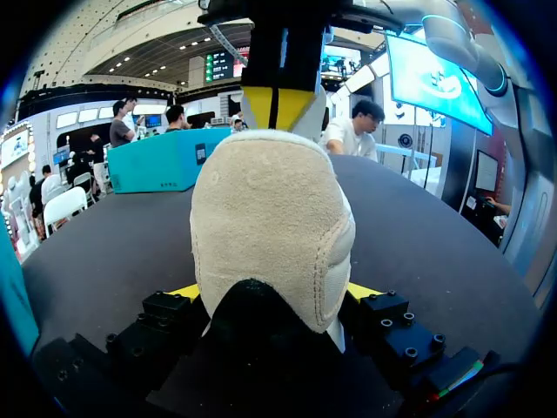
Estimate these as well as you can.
Seen from the camera, the point at [170, 280] lies at a depth of 14.7 cm.
In this image, the point at [161, 91] is behind the point at [168, 144] by roughly 500.8 cm.
Between the point at [161, 91] and the point at [228, 94], the distance is 309.8 cm.
From the viewpoint of this photo, the point at [228, 94] is 580.9 cm away.
With the point at [257, 116] set to zero depth, the point at [364, 237] sits at 11.4 cm.
